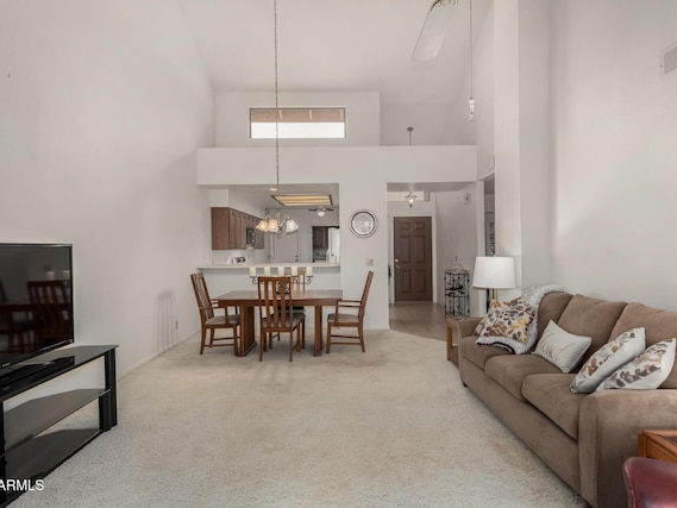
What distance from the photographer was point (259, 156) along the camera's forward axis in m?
6.27

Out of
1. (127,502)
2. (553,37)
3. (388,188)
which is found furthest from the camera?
(388,188)

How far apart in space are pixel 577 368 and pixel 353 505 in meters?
1.74

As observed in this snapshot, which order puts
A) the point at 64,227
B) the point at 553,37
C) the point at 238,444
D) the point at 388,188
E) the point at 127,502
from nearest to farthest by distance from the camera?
the point at 127,502 < the point at 238,444 < the point at 64,227 < the point at 553,37 < the point at 388,188

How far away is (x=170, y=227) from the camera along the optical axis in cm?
533

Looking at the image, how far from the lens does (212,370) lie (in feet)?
14.4

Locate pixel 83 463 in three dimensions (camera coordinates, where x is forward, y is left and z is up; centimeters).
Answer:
(248, 150, -123)

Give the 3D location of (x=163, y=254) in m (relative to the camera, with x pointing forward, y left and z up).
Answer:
(5.12, 2.13, 0.00)

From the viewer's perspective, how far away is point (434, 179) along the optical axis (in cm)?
632

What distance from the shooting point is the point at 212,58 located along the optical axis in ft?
21.3

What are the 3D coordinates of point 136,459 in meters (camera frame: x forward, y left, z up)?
(2.51, 1.20, -1.23)

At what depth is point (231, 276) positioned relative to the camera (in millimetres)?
6550

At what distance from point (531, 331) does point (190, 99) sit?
17.7 ft

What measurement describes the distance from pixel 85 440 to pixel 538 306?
3.54 meters

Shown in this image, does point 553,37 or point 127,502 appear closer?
point 127,502

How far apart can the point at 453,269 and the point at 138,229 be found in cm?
543

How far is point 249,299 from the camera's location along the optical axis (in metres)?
4.83

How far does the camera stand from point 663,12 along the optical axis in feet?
8.99

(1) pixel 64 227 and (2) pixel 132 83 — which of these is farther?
(2) pixel 132 83

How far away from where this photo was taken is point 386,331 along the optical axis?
625 centimetres

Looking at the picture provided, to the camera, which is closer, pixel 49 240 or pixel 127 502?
pixel 127 502

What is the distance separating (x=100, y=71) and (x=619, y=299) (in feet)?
15.7

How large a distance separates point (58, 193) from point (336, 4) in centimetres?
435
